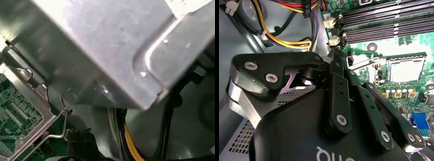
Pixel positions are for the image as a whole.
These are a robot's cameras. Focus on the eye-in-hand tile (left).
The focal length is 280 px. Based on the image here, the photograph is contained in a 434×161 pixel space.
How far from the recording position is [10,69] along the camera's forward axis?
0.560 ft

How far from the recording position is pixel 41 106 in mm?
177

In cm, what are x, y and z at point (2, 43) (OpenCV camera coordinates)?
(-7.3, -2.6, 18.6)

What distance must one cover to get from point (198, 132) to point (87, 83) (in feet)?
0.548

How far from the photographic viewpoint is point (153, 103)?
0.048 metres

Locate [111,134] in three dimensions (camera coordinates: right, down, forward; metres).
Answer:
(0.002, 0.038, 0.201)

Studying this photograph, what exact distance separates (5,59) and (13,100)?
0.028 m

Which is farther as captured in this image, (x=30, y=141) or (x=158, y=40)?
(x=30, y=141)

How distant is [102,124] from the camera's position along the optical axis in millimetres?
201

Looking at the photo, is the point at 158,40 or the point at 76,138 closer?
the point at 158,40

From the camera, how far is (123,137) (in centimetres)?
17.7

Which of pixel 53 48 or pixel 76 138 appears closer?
pixel 53 48

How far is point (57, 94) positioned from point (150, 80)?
146 mm

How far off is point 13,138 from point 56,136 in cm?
2.8

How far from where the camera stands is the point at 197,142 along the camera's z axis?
0.217 metres

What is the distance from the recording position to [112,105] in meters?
0.068

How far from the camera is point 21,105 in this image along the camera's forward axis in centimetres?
18.0
